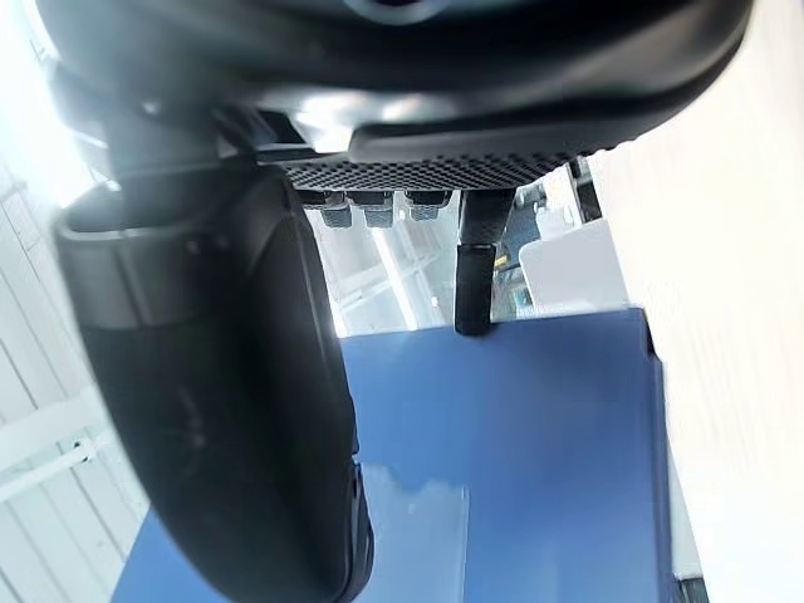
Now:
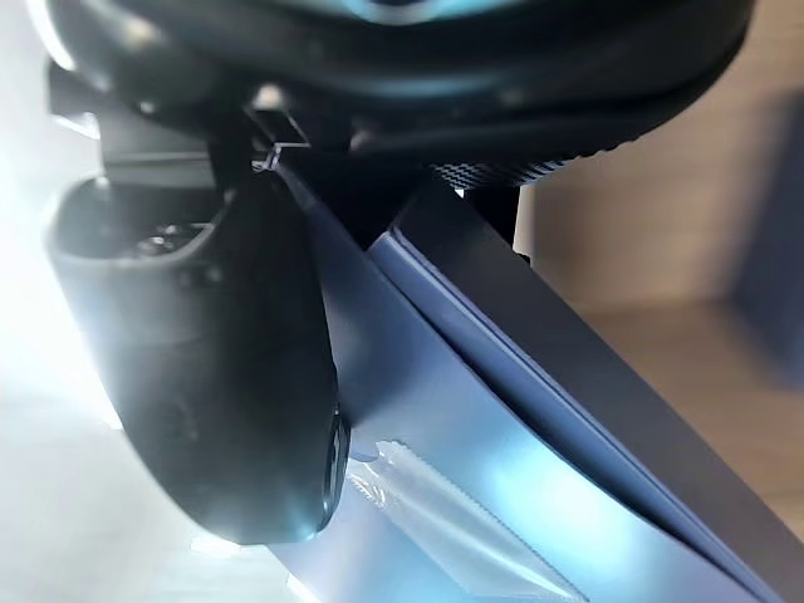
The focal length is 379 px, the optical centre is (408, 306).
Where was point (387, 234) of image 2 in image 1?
moved
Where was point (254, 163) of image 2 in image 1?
on the gripper
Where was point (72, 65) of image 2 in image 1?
on the gripper
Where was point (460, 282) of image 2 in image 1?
moved
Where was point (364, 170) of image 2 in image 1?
moved
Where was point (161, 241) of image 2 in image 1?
moved
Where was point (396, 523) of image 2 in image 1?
out of view
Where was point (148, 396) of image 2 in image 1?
moved
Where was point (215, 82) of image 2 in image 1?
on the gripper
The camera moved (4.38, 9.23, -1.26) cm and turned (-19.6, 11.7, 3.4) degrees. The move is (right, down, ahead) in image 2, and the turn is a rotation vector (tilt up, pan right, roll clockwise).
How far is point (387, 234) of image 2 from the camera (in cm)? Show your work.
Same point in image 1: it moved, so can't triangulate
Estimated depth ≈ 6.9 cm
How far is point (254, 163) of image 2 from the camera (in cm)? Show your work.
Same point in image 1: it moves with the camera, so can't triangulate
Estimated depth ≈ 5.4 cm
